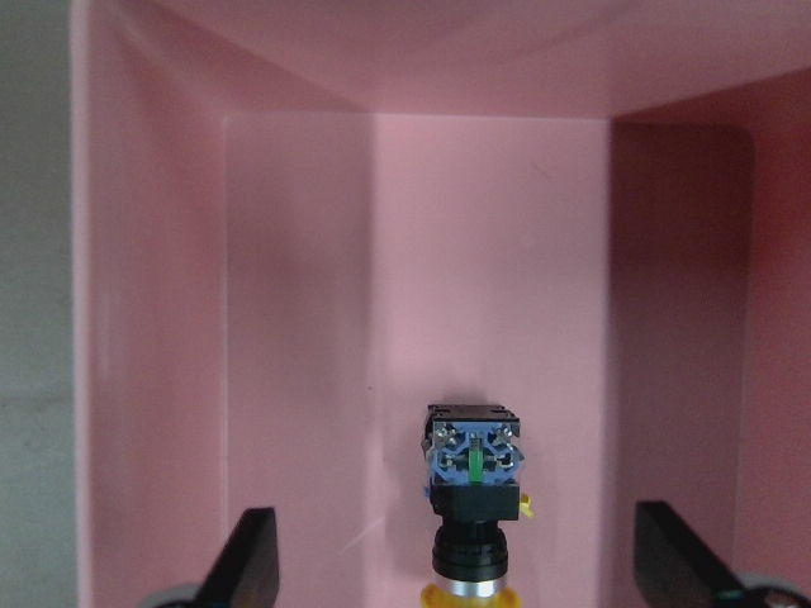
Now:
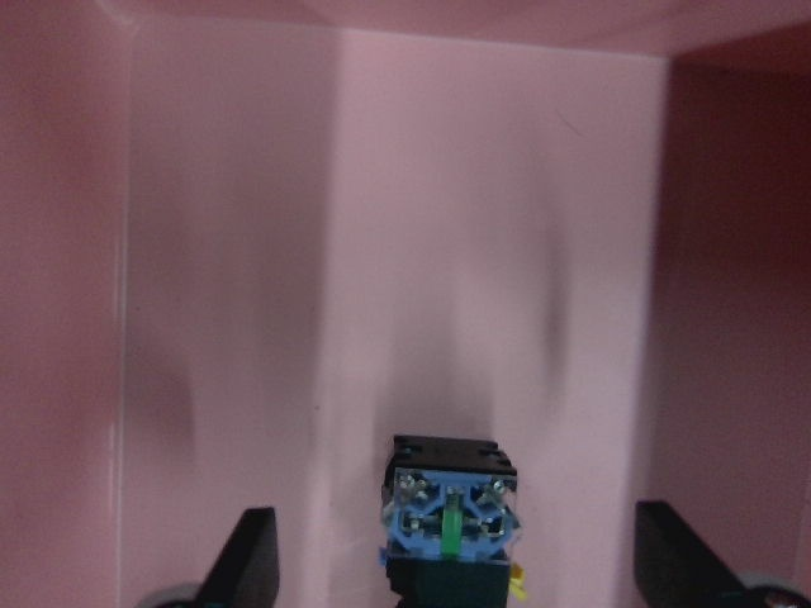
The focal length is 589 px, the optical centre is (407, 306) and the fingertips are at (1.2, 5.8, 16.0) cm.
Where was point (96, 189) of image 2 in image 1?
[208, 238]
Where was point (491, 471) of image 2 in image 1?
[501, 420]
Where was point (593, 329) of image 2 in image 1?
[569, 319]
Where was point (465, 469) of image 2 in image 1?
[482, 419]
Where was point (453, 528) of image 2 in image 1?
[476, 462]
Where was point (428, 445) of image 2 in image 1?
[454, 408]
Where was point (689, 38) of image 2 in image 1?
[622, 105]
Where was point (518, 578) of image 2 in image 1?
[526, 502]
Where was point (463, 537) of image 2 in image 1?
[484, 469]
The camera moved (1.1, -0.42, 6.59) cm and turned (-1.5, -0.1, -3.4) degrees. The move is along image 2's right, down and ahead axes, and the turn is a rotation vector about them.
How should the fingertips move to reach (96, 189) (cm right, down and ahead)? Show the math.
In image 1: (208, 238)
Lens distortion: small
With the camera's turn undone = (208, 238) rotated by (1.5, 0.1, 3.4) degrees = (213, 211)
Shift in x = 213 - 96 = 117 px
Pixels from centre = 213 - 407 = -194 px
Depth = (focal length * move right - pixels from centre * move ahead) / shift = (589 * 1.1 - (-194) * 6.59) / 117 = (647.9 - (-1278.46)) / 117 = 1926.36 / 117 = 16.5 cm
Right of the camera = (x - centre x) * depth / focal length = (96 - 407) * 16.5 / 589 = -8.7 cm
Down from the camera = (y - centre y) * depth / focal length = (189 - 306) * 16.5 / 589 = -3.3 cm
Offset = (right, down, depth) - fingertips = (-8.7, -3.3, 16.5) - (1.2, 5.8, 16.0) = (-9.9, -9.1, 0.5) cm
Is that point where the fingertips would close? no
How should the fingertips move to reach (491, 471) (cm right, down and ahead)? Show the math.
In image 1: (501, 420)
Lens distortion: small
With the camera's turn undone = (501, 420) rotated by (1.5, 0.1, 3.4) degrees = (495, 409)
Shift in y = 409 - 471 = -62 px
Pixels from centre = 409 - 306 = 103 px
Depth = (focal length * move down - pixels from centre * move ahead) / shift = (589 * (-0.42) - 103 * 6.59) / (-62) = (-247.38 - 678.77) / (-62) = -926.15 / (-62) = 14.9 cm
Right of the camera = (x - centre x) * depth / focal length = (491 - 407) * 14.9 / 589 = 2.1 cm
Down from the camera = (y - centre y) * depth / focal length = (471 - 306) * 14.9 / 589 = 4.2 cm
Offset = (right, down, depth) - fingertips = (2.1, 4.2, 14.9) - (1.2, 5.8, 16.0) = (0.9, -1.6, -1.1) cm
Is that point where the fingertips would close? maybe
